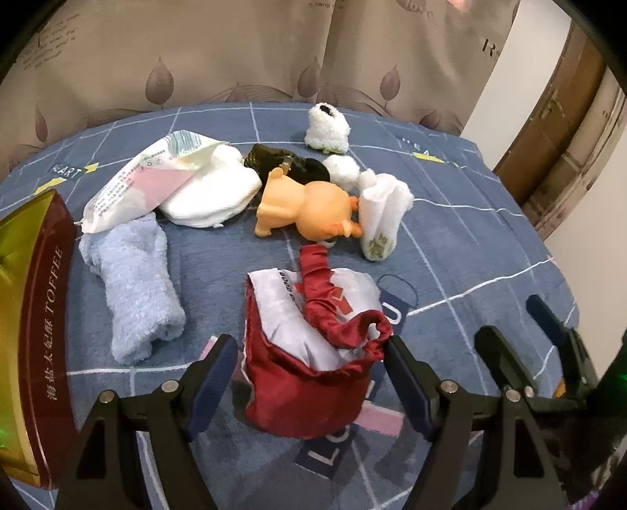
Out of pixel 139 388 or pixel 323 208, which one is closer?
pixel 139 388

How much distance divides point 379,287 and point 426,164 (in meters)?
0.289

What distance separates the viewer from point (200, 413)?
0.064m

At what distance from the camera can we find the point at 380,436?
12.1 cm

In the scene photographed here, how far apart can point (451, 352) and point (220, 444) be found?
0.582 feet

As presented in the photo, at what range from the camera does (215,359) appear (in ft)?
0.279

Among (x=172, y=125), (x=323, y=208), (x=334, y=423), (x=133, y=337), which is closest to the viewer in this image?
(x=133, y=337)

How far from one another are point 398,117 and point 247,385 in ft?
1.956

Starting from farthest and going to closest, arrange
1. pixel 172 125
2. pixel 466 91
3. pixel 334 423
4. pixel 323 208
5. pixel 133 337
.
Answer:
pixel 466 91 > pixel 172 125 > pixel 323 208 > pixel 334 423 > pixel 133 337

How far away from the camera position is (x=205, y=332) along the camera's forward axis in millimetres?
137

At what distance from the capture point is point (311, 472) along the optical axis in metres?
0.102

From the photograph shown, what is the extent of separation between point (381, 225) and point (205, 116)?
318 millimetres

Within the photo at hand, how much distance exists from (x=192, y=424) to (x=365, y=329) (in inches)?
3.50

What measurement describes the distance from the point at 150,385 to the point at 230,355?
0.213ft

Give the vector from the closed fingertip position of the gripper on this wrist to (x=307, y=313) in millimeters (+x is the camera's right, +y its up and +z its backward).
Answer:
(-1, 11, -1)

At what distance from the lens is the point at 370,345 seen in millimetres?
107

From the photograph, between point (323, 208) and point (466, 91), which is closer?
point (323, 208)

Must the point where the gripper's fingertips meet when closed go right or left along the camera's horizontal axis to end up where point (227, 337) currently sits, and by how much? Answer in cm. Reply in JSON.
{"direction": "left", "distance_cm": 3.6}

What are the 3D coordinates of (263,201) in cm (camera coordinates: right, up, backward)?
(-3.2, 4.8, -16.1)

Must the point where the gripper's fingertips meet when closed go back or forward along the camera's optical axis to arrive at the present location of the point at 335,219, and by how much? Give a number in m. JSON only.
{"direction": "forward", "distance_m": 0.040}

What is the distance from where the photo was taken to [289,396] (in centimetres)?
10.1

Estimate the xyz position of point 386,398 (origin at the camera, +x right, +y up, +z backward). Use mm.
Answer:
(50, -83, -137)

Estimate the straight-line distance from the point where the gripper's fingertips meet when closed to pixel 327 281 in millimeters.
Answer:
36

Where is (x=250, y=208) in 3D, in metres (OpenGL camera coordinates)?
(-0.052, 0.055, -0.202)

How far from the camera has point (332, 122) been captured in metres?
0.254

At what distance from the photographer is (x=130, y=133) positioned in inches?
9.56

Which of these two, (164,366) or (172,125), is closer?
(164,366)
